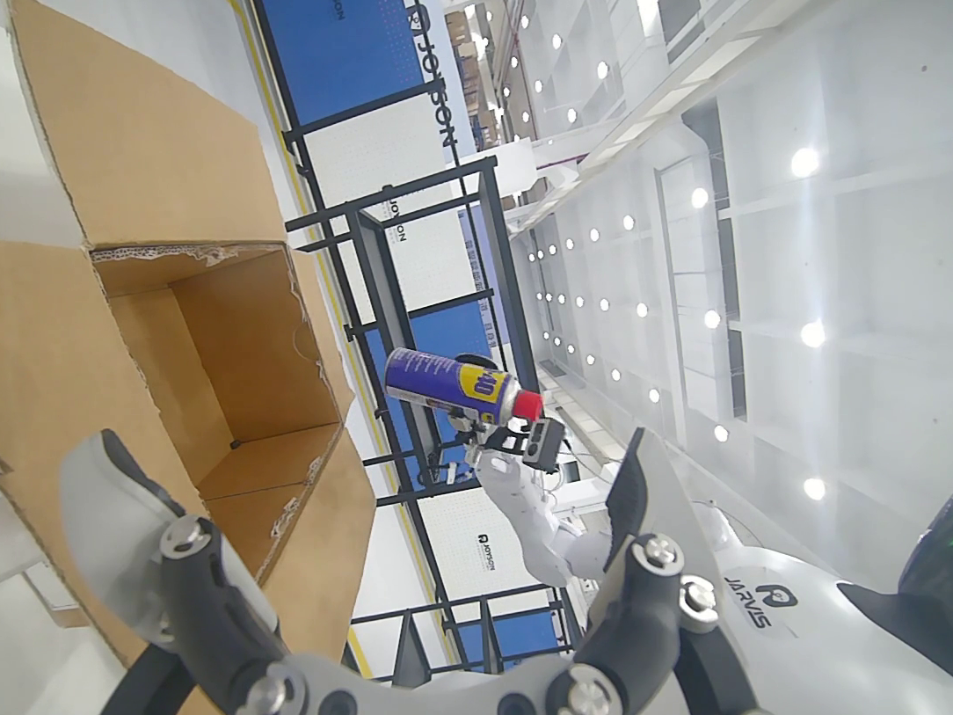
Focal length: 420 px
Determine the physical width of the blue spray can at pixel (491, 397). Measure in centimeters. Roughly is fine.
6 centimeters
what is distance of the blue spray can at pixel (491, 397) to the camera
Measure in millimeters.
485 millimeters
